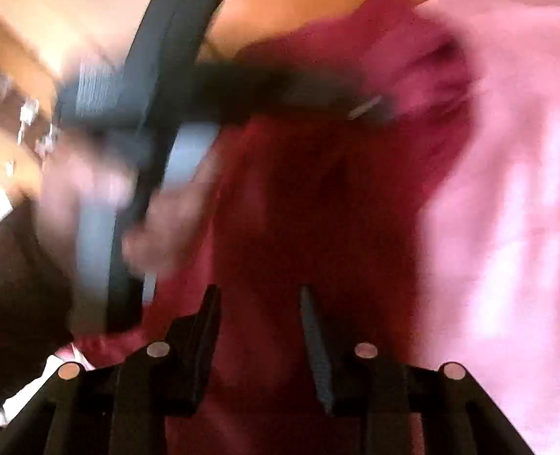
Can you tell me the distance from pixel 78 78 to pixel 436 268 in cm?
18.3

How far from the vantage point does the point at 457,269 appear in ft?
0.415

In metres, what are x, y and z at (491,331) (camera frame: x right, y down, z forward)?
(0.092, 0.045, 0.100)

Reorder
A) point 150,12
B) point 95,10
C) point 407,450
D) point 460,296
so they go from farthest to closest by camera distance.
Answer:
point 95,10, point 460,296, point 150,12, point 407,450

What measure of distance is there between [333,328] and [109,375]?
6.8 centimetres

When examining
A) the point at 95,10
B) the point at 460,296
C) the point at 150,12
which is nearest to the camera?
the point at 150,12

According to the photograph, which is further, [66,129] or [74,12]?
[74,12]

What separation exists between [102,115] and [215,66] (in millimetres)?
49

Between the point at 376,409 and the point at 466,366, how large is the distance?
76 millimetres

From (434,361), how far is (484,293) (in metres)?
0.039

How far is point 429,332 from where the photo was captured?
11.7 centimetres

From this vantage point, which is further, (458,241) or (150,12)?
(458,241)

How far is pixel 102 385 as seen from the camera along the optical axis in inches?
2.38

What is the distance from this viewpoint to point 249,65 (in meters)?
0.105

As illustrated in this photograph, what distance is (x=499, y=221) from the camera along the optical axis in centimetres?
12.4

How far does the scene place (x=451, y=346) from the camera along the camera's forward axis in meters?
0.107

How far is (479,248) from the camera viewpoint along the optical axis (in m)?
0.125

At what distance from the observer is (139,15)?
528 millimetres

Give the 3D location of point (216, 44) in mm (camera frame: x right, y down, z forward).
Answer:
(-138, -413, 574)

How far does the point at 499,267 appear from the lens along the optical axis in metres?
0.113

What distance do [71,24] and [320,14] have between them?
0.762 metres

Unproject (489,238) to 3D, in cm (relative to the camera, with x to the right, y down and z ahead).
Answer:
(10.6, 0.6, 12.4)
